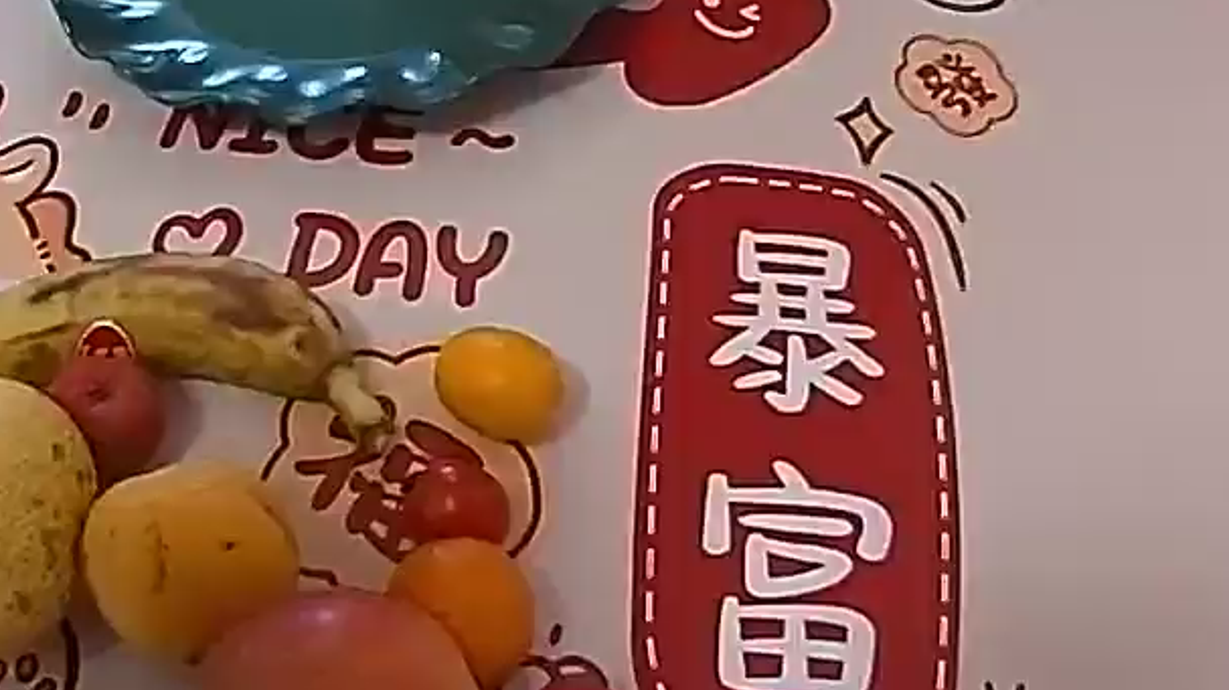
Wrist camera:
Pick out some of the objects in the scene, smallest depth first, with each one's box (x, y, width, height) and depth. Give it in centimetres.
1. small orange fruit: [389, 538, 148, 152], 29.5 cm
2. small red fruit: [395, 457, 117, 87], 32.4 cm
3. small red fruit: [45, 324, 123, 162], 33.3 cm
4. small orange fruit: [433, 328, 132, 115], 34.0 cm

